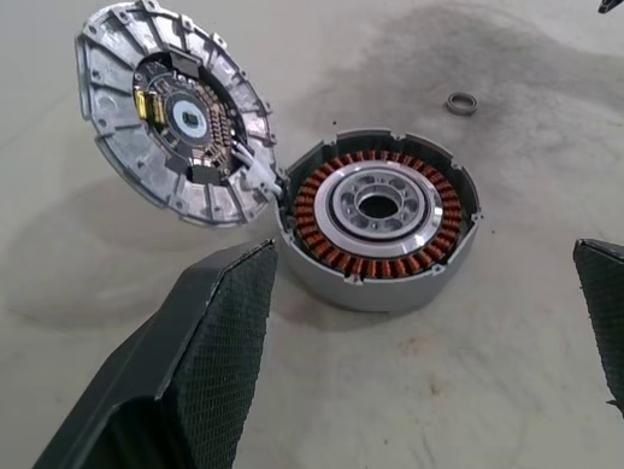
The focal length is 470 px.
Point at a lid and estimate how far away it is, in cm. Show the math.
Position in the image: (176, 115)
Endpoints: (101, 10), (249, 220)
Apparent span = √((249 - 101)² + (220 - 10)²) = 257 px
Real span ≈ 9.0 cm
Depth = focal length × real span / apparent span = 470 × 9.0 / 257 = 16.5 cm
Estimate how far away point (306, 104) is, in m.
0.29
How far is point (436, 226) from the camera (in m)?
0.21
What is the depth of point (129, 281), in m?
0.21
